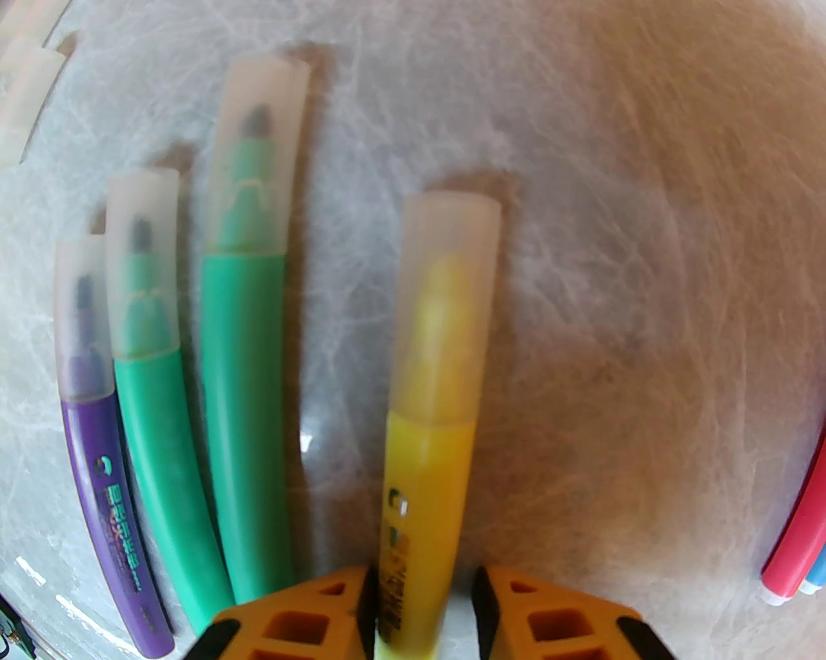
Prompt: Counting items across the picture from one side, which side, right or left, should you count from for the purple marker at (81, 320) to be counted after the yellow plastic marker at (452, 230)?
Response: right

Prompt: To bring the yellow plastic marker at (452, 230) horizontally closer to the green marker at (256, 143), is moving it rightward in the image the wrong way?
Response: yes

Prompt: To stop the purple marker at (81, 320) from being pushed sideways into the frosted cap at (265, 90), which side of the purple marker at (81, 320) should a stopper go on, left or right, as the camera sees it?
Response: right

